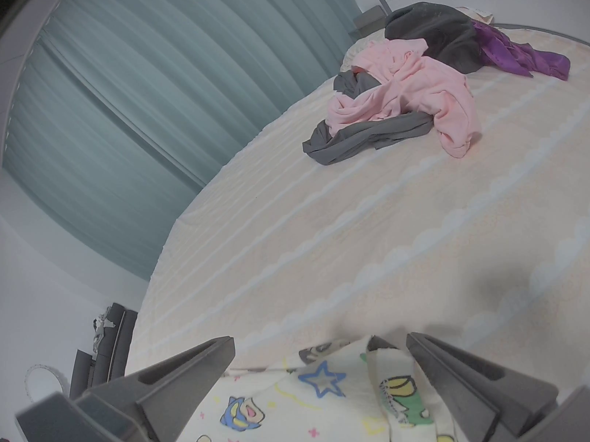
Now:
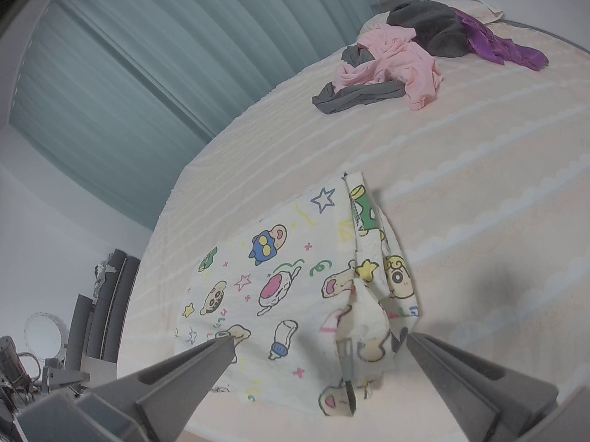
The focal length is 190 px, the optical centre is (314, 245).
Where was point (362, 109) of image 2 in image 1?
[374, 157]
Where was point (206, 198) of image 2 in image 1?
[189, 274]
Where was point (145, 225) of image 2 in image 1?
[142, 278]
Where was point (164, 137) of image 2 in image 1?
[154, 189]
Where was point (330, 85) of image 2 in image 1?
[323, 125]
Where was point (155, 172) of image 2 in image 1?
[148, 225]
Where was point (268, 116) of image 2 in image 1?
[255, 166]
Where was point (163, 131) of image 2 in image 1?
[153, 182]
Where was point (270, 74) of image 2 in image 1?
[256, 117]
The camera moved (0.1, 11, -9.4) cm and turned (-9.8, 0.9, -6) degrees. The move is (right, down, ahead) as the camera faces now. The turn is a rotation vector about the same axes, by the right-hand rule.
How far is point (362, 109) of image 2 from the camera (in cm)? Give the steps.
Match in image 1: (374, 157)
Lens distortion: too large to triangulate
Estimated depth ≈ 30.9 cm
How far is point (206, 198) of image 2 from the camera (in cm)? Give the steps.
Match in image 1: (189, 274)
Lens distortion: too large to triangulate
Estimated depth ≈ 52.2 cm
